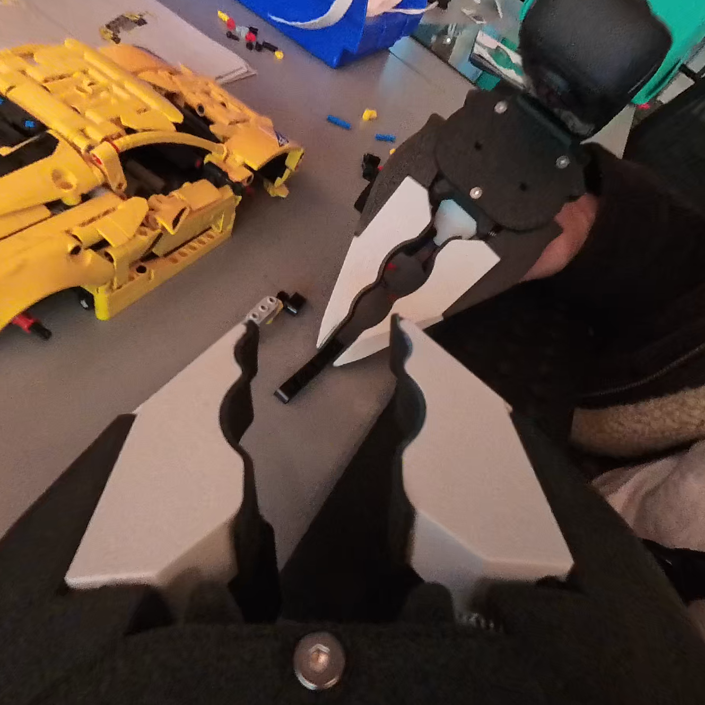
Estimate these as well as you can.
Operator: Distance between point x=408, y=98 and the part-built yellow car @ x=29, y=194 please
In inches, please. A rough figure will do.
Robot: 19 in.
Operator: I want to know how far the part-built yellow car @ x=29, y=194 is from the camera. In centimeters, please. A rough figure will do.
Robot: 16 cm.
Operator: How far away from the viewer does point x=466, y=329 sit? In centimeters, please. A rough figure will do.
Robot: 29 cm.
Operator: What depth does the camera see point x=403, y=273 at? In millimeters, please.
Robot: 325 mm.
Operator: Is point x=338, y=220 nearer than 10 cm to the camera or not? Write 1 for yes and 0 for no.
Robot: 0
